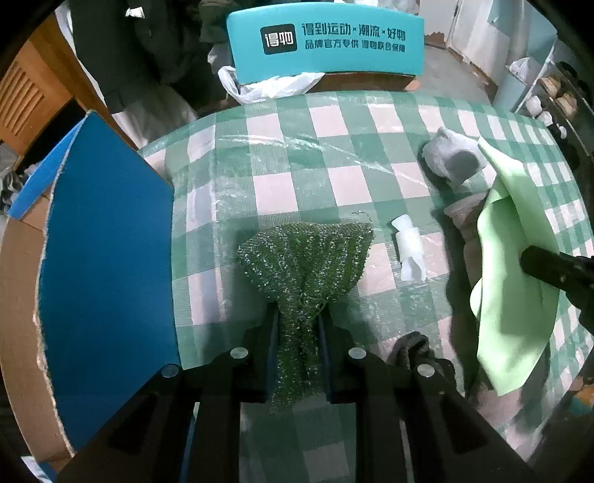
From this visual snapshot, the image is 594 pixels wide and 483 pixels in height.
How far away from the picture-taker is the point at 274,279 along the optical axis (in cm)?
11.7

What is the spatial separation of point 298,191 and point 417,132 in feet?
0.464

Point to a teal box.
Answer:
(327, 41)

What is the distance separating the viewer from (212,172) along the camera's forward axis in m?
0.169

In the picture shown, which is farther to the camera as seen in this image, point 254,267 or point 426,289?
point 426,289

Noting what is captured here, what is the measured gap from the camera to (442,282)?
0.501 ft

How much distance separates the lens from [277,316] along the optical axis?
0.108 m

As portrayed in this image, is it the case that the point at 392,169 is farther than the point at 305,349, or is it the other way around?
the point at 392,169

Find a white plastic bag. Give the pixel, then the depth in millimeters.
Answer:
[267,87], 290 millimeters

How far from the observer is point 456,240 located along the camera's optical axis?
16.1cm

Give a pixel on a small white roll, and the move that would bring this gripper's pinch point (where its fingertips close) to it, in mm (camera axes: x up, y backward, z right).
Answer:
(408, 245), offset (38, -19, 82)

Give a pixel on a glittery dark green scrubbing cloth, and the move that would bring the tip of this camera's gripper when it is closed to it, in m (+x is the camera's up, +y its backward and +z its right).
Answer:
(308, 260), offset (0.029, 0.008, 0.007)

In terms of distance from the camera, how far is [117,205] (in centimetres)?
10.4

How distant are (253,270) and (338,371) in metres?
0.070

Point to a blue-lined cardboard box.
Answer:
(108,268)

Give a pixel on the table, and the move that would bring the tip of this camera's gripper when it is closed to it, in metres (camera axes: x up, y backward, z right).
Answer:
(334, 123), offset (0.152, -0.054, 0.036)

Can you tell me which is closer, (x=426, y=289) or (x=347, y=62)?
(x=426, y=289)

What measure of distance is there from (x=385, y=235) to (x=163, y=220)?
17.3 cm

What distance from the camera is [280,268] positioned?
0.119m

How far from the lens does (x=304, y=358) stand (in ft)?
0.358

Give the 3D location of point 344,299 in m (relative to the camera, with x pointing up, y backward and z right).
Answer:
(-0.033, -0.150, 0.033)

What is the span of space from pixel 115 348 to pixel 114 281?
0.036 metres

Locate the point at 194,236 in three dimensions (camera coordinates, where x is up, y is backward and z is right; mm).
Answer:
(11, -158, -76)
